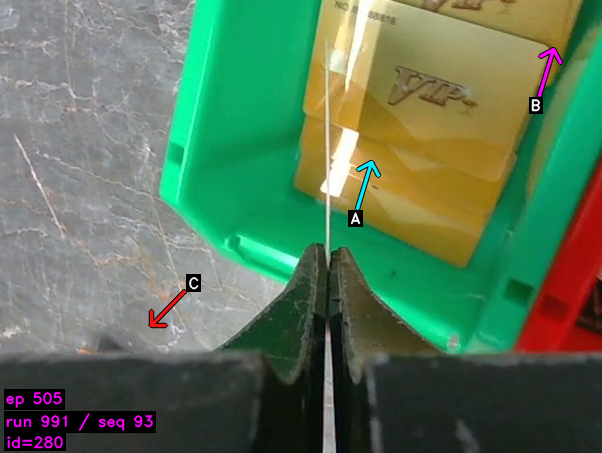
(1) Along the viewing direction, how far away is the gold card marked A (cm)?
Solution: 21.4
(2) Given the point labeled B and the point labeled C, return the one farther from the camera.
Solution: point labeled C
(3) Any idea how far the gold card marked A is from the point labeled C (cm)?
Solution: 17.2
